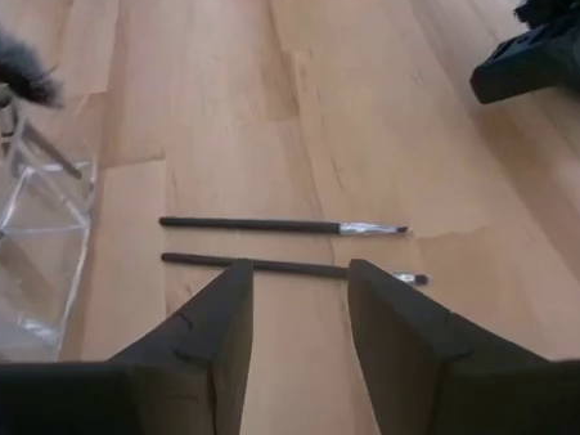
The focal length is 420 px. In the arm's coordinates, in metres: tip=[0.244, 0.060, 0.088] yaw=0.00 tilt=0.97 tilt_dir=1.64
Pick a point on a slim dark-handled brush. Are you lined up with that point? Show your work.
Slim dark-handled brush: at (327, 272)
Spot straight below the gripper: (309, 374)
Offset right in the image ≈ 0.012 m
Offset up in the image ≈ 0.051 m
Image right, in the arm's axes = (cos(yaw), sin(yaw)) = (cos(0.00), sin(0.00)) = (1.000, 0.000)
Image up, in the arm's axes = (-sin(yaw), cos(yaw)) = (0.000, 1.000)
Move = offset right × image right + offset up × image up = 0.012 × (1.000, 0.000) + 0.051 × (0.000, 1.000) = (0.012, 0.051) m
Target = tip + move = (0.244, 0.060) + (0.012, 0.051) = (0.256, 0.111) m
Distance to move = √(0.012² + 0.051²) = 0.052 m
Lined up (within 0.02 m)? 0.052 ≥ 0.02, so no
